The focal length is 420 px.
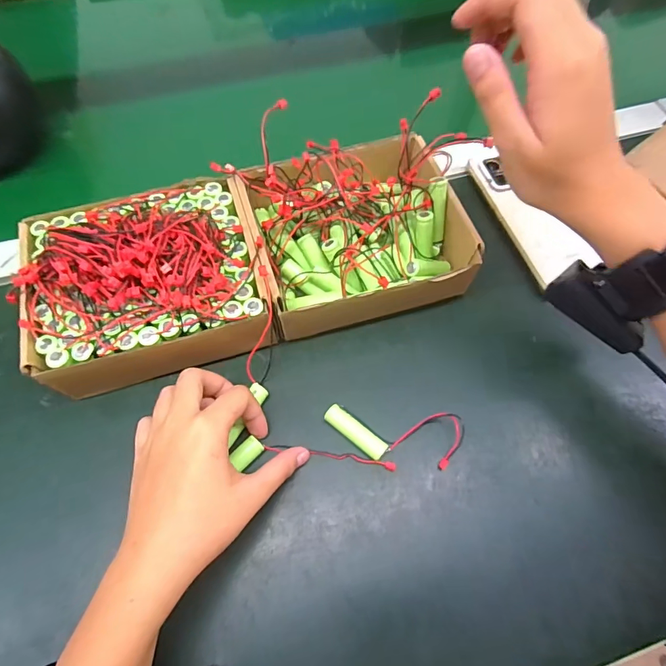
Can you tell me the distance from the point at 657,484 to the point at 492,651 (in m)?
0.171

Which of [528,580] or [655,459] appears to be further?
[655,459]

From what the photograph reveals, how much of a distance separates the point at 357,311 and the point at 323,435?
95 mm

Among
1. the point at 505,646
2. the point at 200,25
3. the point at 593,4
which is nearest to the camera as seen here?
the point at 505,646

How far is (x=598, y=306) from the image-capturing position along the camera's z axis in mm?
283

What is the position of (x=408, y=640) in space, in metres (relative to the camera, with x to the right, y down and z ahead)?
(0.047, 0.189, 0.239)

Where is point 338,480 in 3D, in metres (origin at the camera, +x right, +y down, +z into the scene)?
(0.004, 0.106, 0.287)

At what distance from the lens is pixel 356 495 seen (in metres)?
0.283

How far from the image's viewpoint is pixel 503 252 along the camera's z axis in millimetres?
384

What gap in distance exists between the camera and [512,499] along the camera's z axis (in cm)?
27.7

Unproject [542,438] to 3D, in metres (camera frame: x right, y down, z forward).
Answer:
(0.158, 0.080, 0.301)

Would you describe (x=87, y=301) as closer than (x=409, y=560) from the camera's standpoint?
No

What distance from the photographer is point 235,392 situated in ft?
0.898

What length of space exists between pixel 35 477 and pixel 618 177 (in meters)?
0.418

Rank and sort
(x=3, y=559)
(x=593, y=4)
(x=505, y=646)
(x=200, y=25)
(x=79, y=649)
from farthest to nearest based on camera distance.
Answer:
(x=593, y=4) → (x=200, y=25) → (x=3, y=559) → (x=505, y=646) → (x=79, y=649)

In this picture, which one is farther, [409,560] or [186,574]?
[409,560]

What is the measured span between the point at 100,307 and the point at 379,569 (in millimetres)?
257

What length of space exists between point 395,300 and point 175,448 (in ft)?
0.586

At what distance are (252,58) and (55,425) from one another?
0.709 meters

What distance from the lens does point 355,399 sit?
0.315 m

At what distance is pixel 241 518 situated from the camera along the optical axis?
235mm

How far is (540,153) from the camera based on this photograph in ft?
0.742

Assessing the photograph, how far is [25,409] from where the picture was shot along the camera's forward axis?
319mm
